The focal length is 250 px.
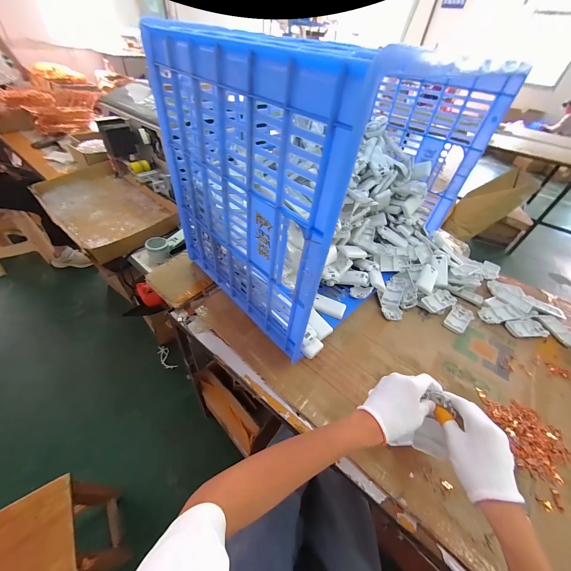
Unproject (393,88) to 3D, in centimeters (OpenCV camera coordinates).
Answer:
(29.4, -53.7, 67.9)

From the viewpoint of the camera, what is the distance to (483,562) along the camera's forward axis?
33.8cm

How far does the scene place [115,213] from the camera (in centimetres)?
82.2

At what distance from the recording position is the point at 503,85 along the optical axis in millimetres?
544

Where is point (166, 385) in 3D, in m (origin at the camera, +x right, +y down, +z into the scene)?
(-0.577, 0.483, 1.201)

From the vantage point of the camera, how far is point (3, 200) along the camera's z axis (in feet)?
4.207

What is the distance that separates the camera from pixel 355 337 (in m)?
0.563

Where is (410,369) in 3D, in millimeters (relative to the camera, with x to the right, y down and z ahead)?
(264, 178, 523)

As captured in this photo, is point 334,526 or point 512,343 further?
point 512,343

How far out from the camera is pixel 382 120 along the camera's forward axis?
2.325ft

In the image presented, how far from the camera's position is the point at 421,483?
39.9 centimetres

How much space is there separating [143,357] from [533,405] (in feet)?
4.498

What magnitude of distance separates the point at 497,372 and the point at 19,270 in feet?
7.440

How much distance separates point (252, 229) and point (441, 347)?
1.643 ft

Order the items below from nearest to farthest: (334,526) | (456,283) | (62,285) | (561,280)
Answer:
1. (334,526)
2. (456,283)
3. (62,285)
4. (561,280)

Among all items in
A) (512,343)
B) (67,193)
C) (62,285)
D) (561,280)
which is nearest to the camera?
(512,343)

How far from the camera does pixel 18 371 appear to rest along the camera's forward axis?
1.361 meters

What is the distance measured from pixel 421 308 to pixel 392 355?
17.5 cm

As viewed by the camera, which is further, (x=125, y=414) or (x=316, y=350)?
(x=125, y=414)

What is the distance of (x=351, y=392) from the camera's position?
0.496 m

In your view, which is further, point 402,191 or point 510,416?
point 402,191

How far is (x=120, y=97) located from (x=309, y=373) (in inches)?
40.81

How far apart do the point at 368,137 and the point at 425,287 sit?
1.418ft
